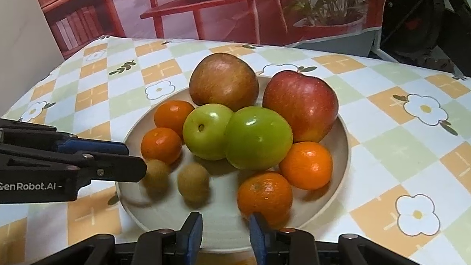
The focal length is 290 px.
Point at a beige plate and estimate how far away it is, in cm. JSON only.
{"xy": [224, 227], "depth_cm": 20.0}
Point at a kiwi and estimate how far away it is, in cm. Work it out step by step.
Location: (192, 179)
Edges: (177, 184), (209, 183)
Span in the image = √((209 - 177)² + (184 - 183)²) = 32 px
Real span ≈ 2.4 cm
Depth = focal length · real span / span in the image = 290 · 2.4 / 32 = 21.8 cm
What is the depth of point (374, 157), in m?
0.224
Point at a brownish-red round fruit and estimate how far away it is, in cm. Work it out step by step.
Location: (222, 78)
Edges: (191, 75), (258, 87)
Span in the image = √((258 - 191)² + (87 - 75)²) = 68 px
Real span ≈ 6.3 cm
Depth = focal length · real span / span in the image = 290 · 6.3 / 68 = 26.9 cm
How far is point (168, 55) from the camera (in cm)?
43.2
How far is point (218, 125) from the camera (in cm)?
21.8
